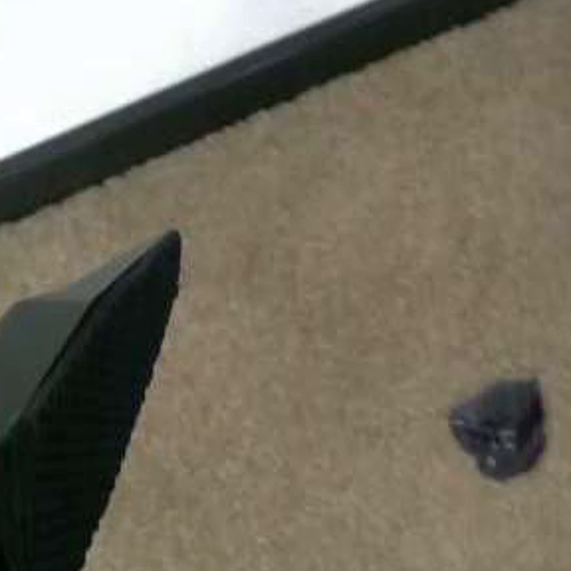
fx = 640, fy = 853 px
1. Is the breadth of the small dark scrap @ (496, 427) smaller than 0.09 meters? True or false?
true
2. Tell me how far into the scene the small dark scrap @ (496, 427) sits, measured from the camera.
It's 16.7 inches away.
